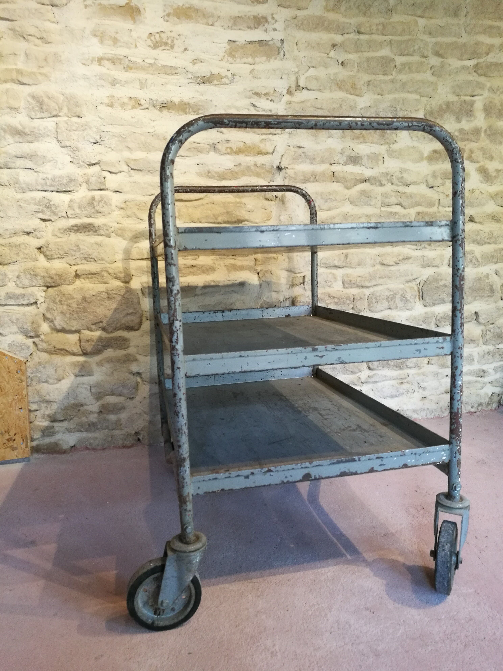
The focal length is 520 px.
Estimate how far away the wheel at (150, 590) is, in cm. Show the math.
Endpoints: (127, 593), (201, 593)
True size ≈ 14.8 cm
Apparent size = 201 - 127 = 74 px
Distance = focal length * true size / apparent size = 520 * 14.8 / 74 = 104.0 cm
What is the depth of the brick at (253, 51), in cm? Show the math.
Endpoints: (224, 51), (281, 50)
True size ≈ 22.3 cm
Apparent size = sqrt((281 - 224)^2 + (51 - 50)^2) = 57 px
Distance = focal length * true size / apparent size = 520 * 22.3 / 57 = 203.4 cm
